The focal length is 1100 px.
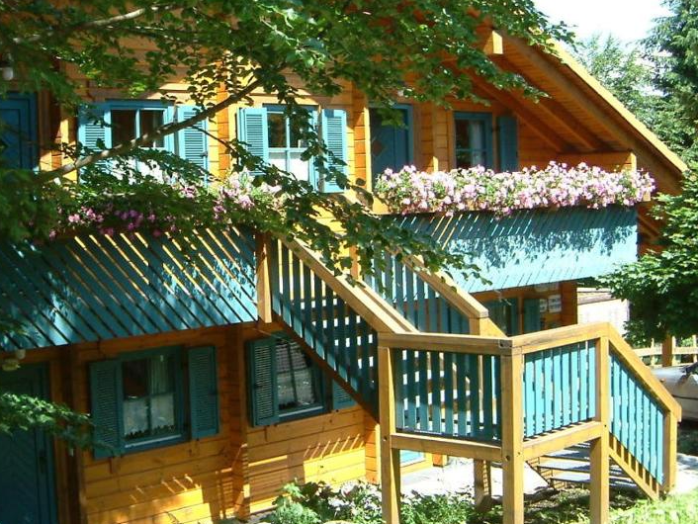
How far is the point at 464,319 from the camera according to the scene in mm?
12914

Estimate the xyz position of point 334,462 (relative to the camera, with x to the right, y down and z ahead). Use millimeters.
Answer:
(-200, 2741, 15084)

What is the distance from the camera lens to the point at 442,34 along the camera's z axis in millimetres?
9633

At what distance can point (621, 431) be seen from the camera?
11.4 meters

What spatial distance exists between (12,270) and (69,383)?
100 inches

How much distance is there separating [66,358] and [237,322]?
6.63 ft

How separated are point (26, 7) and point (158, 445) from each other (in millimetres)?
6127

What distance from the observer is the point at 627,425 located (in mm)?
11523

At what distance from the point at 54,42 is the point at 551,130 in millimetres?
10815

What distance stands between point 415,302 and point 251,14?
6.60 m

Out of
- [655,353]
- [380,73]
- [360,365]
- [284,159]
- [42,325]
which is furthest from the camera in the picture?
[655,353]

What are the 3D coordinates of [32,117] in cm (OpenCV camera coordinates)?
(-340, -155, 1155)

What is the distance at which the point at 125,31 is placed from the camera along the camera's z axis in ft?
27.3

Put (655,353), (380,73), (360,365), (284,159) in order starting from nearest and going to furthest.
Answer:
(380,73), (360,365), (284,159), (655,353)

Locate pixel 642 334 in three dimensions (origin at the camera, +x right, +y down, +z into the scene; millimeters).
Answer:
(4415, 1093, 16841)

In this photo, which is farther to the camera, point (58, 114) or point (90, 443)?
point (58, 114)

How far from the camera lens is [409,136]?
15716 mm

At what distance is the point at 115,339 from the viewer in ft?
40.3

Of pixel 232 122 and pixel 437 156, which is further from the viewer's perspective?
pixel 437 156

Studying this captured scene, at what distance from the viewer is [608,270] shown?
16519 mm

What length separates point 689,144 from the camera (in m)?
34.5

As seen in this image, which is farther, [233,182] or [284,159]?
[284,159]

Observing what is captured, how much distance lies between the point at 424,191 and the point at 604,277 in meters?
4.40
